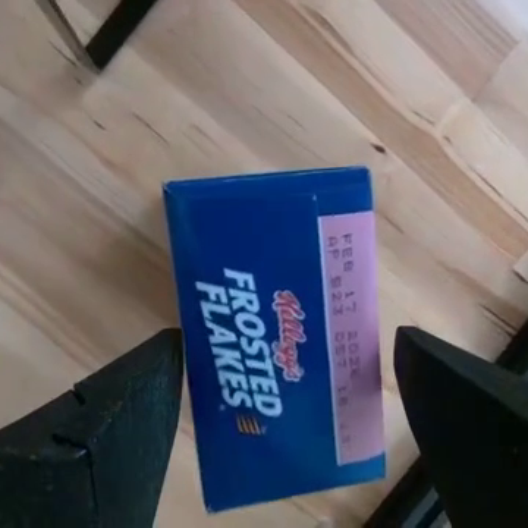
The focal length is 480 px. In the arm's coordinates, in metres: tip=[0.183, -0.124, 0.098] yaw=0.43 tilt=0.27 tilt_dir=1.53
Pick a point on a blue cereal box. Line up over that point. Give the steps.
Blue cereal box: pixel (272, 232)
Where the gripper would land: (295, 345)
Offset right in the image: about -0.008 m
Offset up in the image: about 0.027 m
Image right, in the arm's axes = (cos(yaw), sin(yaw)) = (cos(0.43), sin(0.43)) = (0.909, 0.417)
Image up, in the arm's axes = (-sin(yaw), cos(yaw)) = (-0.417, 0.909)
Move = offset right * image right + offset up * image up = -0.008 * (0.909, 0.417) + 0.027 * (-0.417, 0.909) = (-0.019, 0.021) m
Goal = tip + move = (0.183, -0.124) + (-0.019, 0.021) = (0.164, -0.103) m
Length of the move = sqrt((-0.019)^2 + 0.021^2) = 0.028 m
Already lined up (within 0.02 m)? 0.028 >= 0.02, so no
